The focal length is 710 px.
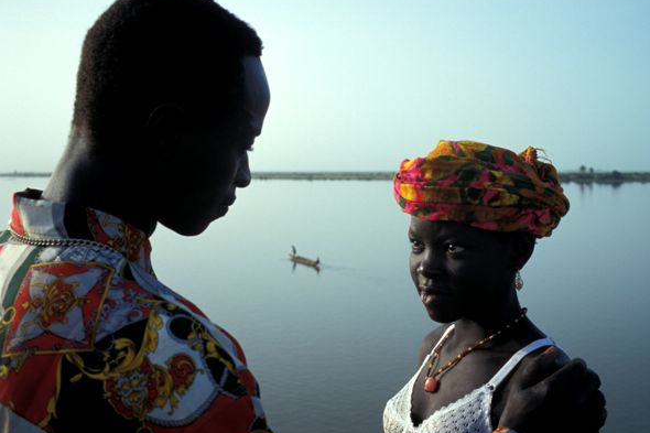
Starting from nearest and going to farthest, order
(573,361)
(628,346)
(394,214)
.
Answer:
(573,361) < (628,346) < (394,214)

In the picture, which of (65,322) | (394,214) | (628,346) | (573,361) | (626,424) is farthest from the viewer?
(394,214)

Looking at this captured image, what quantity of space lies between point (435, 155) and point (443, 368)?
0.77 m

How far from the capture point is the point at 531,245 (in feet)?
8.14

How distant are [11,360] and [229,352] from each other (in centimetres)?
35

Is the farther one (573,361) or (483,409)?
(483,409)

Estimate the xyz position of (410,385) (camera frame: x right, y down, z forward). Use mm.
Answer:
(322, 635, 2658)

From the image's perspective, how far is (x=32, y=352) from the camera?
1.15 m

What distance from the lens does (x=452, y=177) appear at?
2416mm

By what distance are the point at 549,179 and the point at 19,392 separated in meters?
1.90

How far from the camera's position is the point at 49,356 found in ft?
3.73

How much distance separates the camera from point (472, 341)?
2.51 m

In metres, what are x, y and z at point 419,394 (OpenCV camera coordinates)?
(0.35, 0.66, 2.59)

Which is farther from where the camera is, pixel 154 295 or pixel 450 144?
pixel 450 144

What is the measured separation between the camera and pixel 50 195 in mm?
1321

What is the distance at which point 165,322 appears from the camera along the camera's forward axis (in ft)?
3.88

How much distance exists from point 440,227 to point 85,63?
140 centimetres

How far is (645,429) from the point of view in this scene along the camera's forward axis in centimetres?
1406

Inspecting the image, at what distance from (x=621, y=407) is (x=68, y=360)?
51.0 feet

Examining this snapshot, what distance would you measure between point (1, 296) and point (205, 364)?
385 millimetres

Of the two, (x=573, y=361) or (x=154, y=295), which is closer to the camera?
(x=154, y=295)

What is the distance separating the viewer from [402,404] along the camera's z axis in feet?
8.52

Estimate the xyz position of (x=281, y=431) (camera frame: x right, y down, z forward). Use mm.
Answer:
(-796, 3937, 12963)
